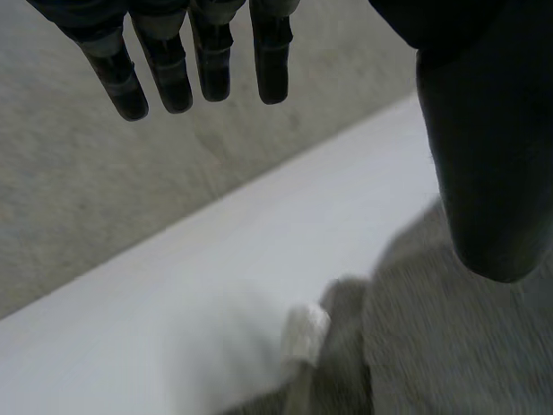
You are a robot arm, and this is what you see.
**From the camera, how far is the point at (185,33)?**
Depth: 59.1 cm.

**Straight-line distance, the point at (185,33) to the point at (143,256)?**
Looks like 37.6 cm.

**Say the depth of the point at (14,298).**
54.7 cm.

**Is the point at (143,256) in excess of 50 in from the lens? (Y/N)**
N

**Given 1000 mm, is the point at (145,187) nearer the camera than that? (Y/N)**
Y

